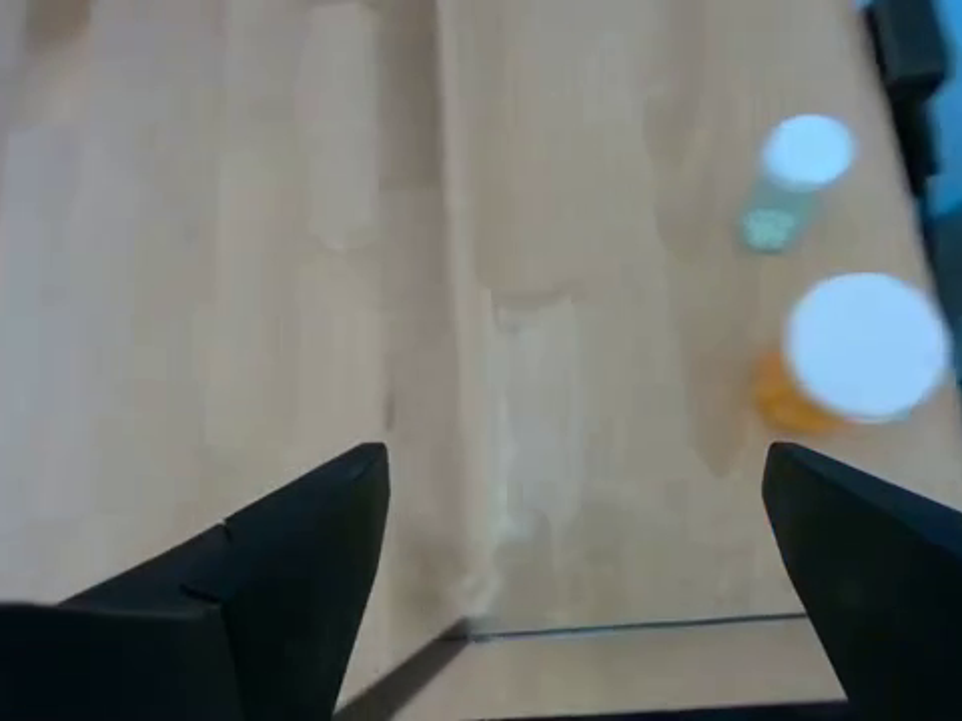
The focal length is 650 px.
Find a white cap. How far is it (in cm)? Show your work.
Pixel: (864, 331)
Edges: (811, 290), (920, 399)
Span in the image = √((920 − 811)² + (399 − 290)²) = 154 px
Actual span ≈ 4.4 cm
Distance = focal length × actual span / span in the image = 650 × 4.4 / 154 = 18.6 cm
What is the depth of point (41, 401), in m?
0.35
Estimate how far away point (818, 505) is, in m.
0.09
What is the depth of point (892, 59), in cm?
27.9
